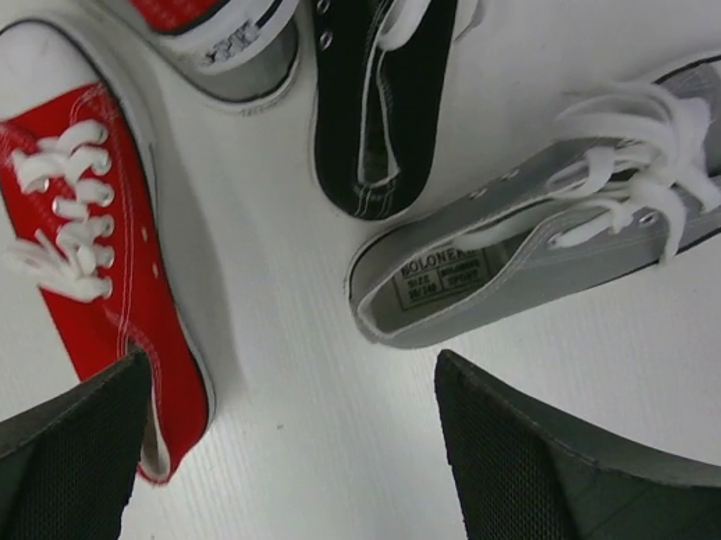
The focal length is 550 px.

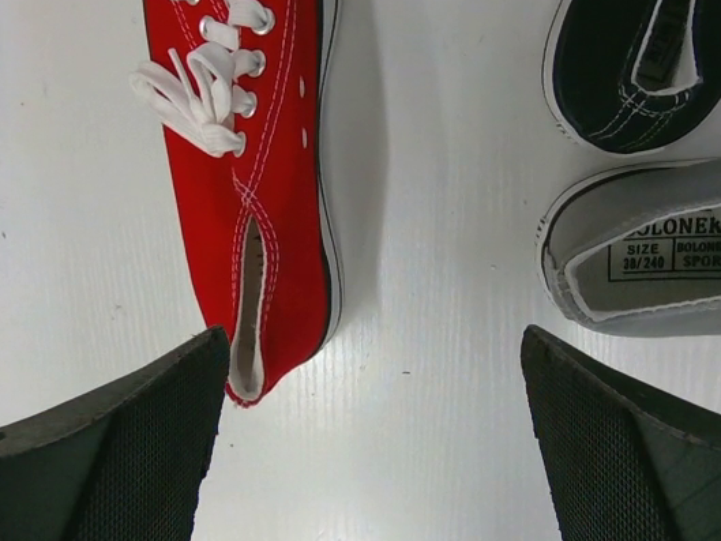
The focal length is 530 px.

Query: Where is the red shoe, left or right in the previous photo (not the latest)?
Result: left
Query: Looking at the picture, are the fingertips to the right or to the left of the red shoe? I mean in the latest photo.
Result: right
